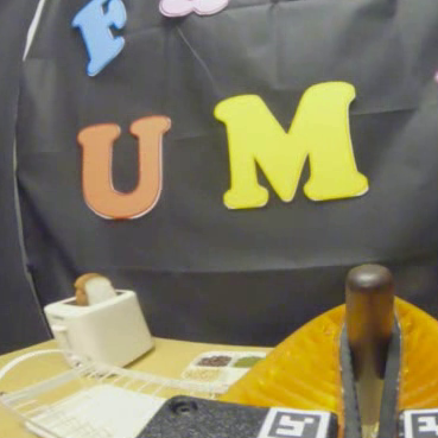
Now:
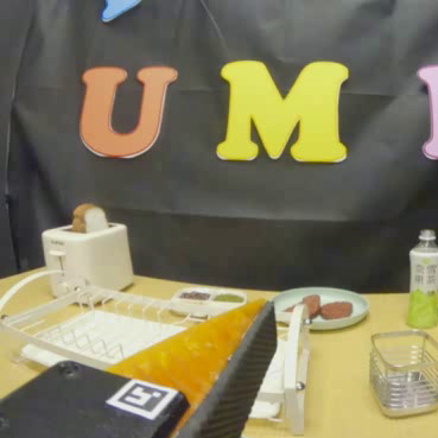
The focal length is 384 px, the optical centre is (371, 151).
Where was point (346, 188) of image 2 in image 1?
[374, 223]
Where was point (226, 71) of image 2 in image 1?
[220, 111]
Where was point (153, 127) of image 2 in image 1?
[155, 182]
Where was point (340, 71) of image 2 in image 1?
[345, 91]
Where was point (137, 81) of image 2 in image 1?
[131, 135]
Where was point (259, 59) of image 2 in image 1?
[253, 92]
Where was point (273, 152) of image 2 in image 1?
[285, 194]
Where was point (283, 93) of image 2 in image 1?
[285, 125]
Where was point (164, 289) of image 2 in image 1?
[182, 355]
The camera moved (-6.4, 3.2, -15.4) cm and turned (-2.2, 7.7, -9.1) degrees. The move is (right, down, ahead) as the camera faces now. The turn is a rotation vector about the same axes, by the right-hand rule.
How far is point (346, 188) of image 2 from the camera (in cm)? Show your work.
Same point in image 1: (374, 223)
Lens distortion: too large to triangulate
Depth ≈ 99.2 cm
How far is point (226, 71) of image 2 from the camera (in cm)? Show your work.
Same point in image 1: (220, 111)
Lens distortion: too large to triangulate
Depth ≈ 99.4 cm
